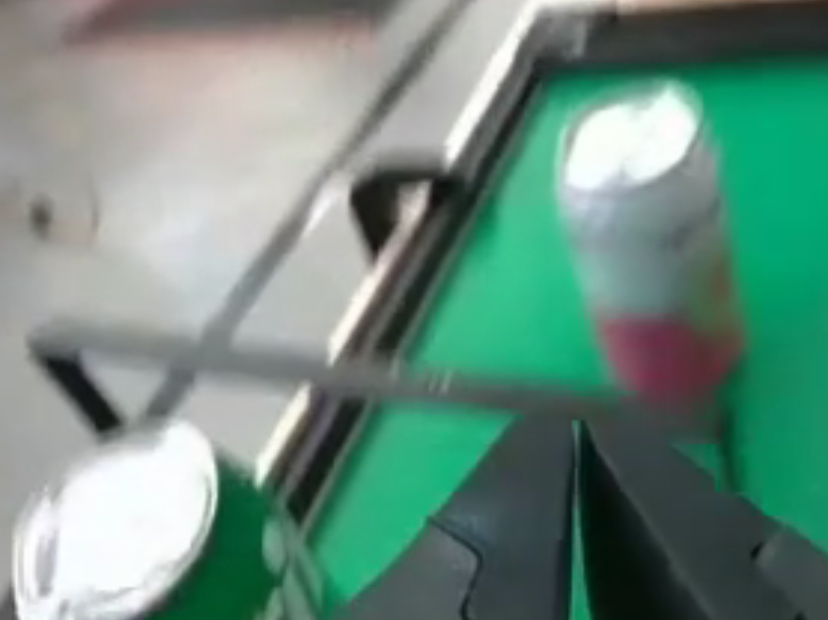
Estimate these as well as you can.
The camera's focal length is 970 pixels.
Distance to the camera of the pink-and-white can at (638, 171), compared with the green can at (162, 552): farther.
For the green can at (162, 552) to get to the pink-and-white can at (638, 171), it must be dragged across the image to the right.
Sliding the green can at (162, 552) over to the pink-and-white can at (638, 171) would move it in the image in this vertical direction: up.
